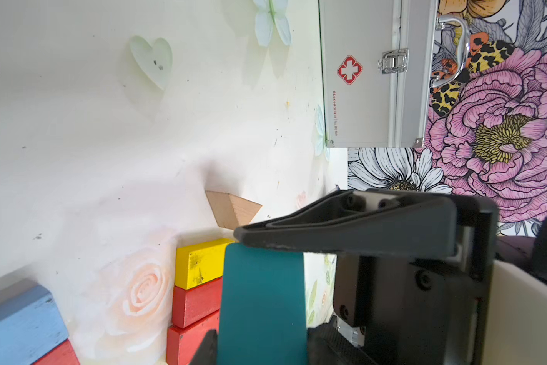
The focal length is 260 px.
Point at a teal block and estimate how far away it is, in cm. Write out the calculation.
Position in the image: (262, 333)
Edge pixels: (220, 312), (305, 312)
Size in pixels = 305 - 220 = 85 px
Actual size: about 3.1 cm
Depth = focal length * actual size / size in pixels = 260 * 3.1 / 85 = 9.5 cm
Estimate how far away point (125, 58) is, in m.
0.169
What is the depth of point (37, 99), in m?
0.133
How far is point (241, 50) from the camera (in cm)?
26.6
